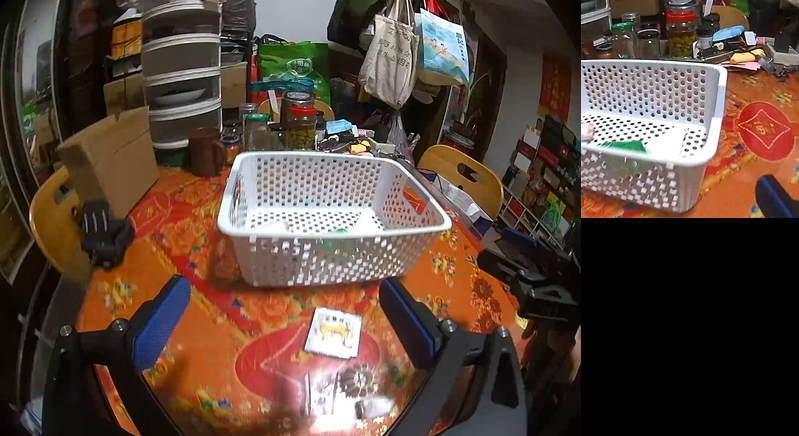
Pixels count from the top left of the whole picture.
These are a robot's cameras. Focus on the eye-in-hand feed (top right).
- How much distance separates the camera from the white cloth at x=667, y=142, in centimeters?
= 33.4
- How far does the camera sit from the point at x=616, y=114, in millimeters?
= 428
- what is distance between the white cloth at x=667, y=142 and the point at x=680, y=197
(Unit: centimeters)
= 11.5
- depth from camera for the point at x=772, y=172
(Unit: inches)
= 12.7
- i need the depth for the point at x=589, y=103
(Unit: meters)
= 0.429
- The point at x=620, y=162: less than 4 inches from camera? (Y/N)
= N.
